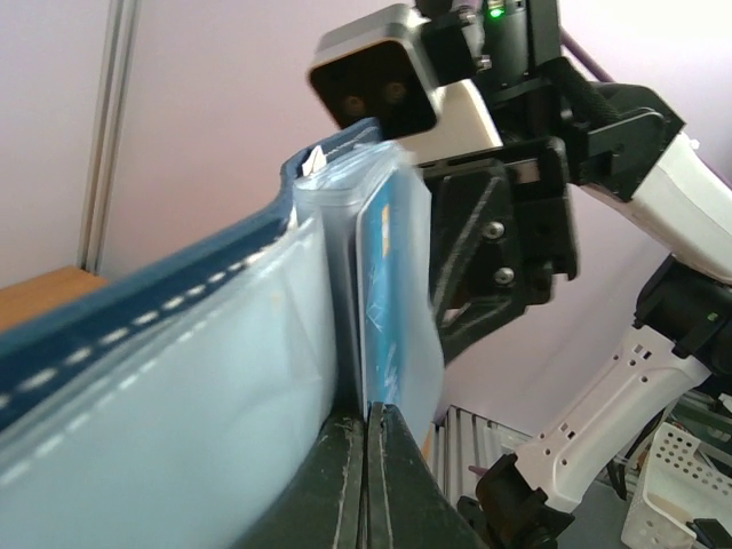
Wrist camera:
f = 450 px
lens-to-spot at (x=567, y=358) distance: 74 centimeters
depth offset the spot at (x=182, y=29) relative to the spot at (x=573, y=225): 50 centimeters
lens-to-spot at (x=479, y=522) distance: 56 centimeters
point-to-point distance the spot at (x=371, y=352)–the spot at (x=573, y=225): 13 centimeters
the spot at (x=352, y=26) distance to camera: 17 centimeters
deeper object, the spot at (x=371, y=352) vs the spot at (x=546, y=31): the spot at (x=546, y=31)
